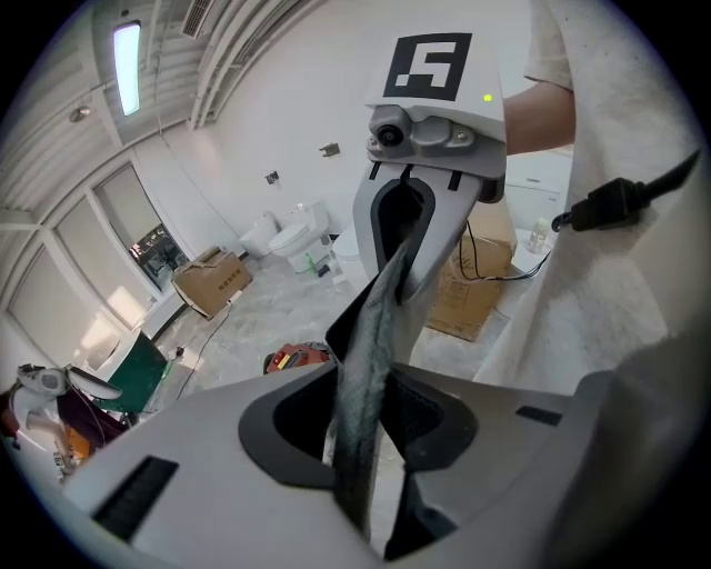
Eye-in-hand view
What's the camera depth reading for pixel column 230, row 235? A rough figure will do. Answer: 260 centimetres
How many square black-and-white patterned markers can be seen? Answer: Just one
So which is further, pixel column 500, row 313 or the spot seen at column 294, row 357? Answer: Pixel column 500, row 313
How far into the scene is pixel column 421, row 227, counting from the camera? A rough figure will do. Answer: 12 centimetres
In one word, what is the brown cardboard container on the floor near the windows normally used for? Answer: Packaging
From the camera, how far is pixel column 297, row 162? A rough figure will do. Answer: 170 centimetres
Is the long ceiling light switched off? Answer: No, the ceiling light is on.
